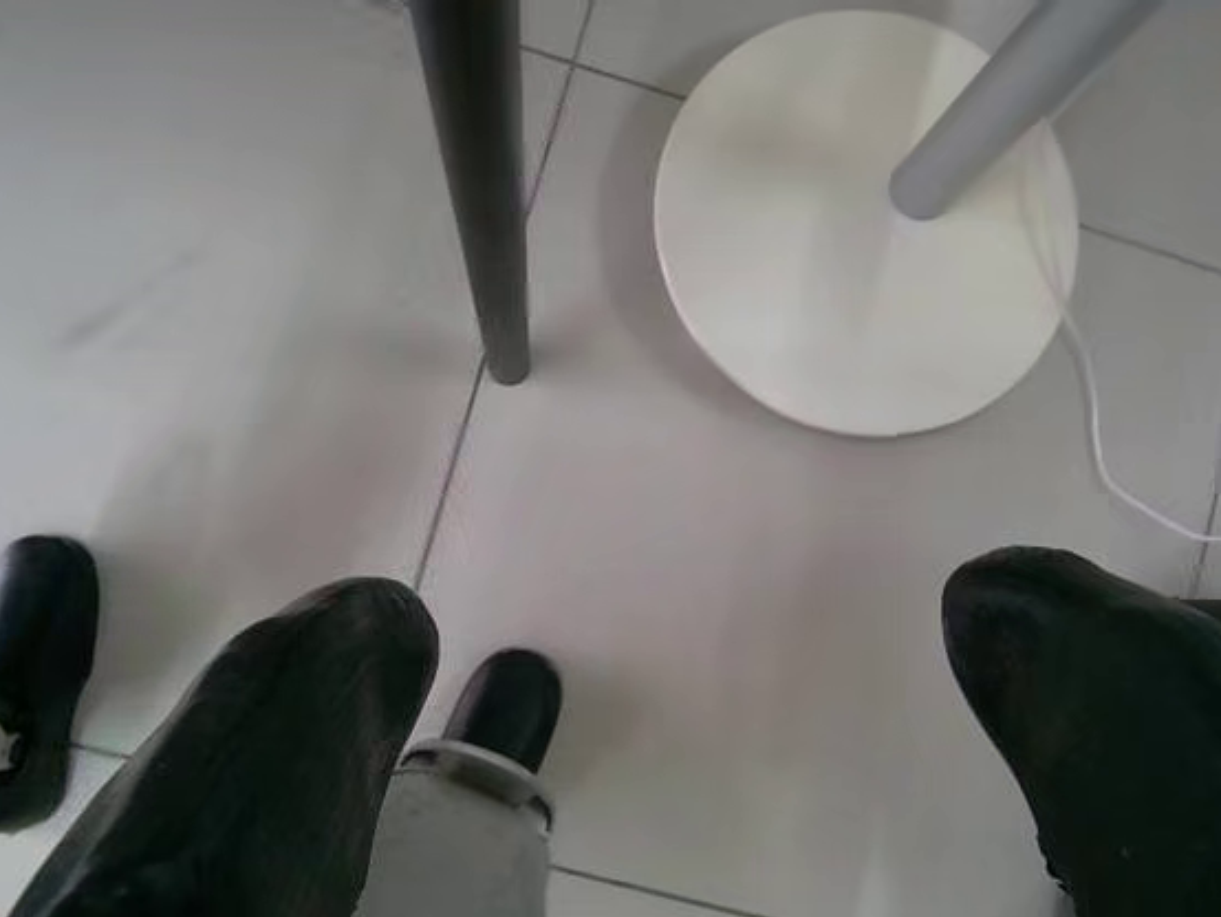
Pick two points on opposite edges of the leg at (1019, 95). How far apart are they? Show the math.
True size ~ 4.5 cm
Edge pixels: (988, 63), (1042, 118)
Apparent size = sqrt((1042 - 988)**2 + (118 - 63)**2) = 77 px
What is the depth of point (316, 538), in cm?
63.6
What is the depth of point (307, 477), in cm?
63.9
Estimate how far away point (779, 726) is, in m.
0.66
